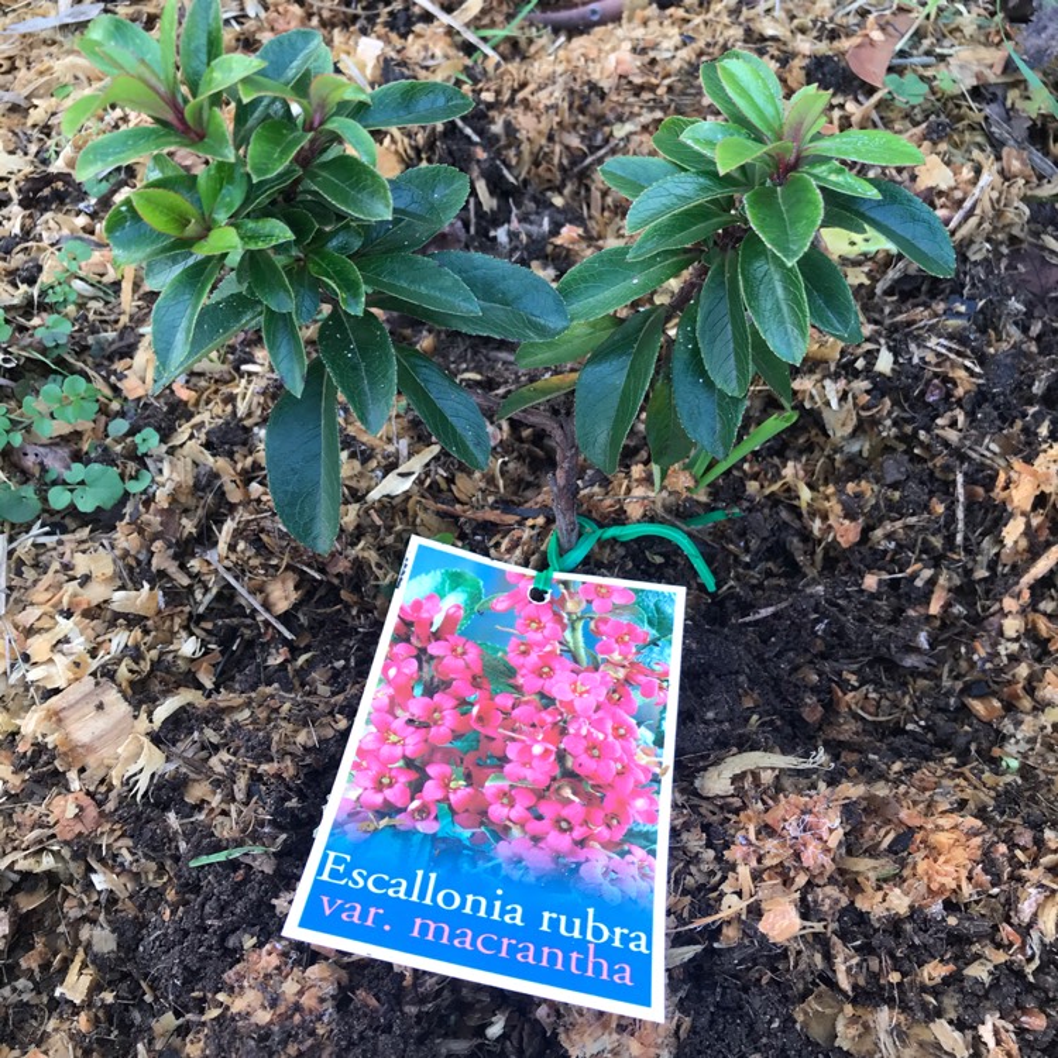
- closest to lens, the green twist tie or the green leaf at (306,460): The green leaf.
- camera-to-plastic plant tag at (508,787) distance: 39.1 cm.
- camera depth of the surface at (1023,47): 50.6 cm.
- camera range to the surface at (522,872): 37.8 cm.
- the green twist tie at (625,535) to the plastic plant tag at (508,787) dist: 8.6 cm.
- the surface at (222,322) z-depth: 32.5 cm.
